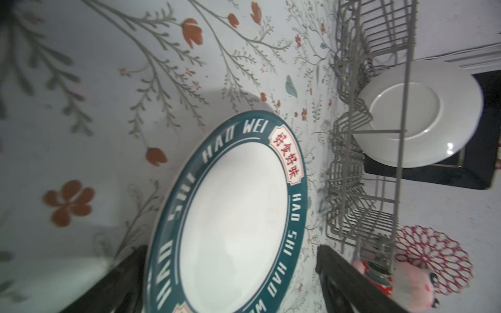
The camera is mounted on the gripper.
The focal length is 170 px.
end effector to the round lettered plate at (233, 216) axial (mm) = 35
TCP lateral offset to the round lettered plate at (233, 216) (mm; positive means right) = -4
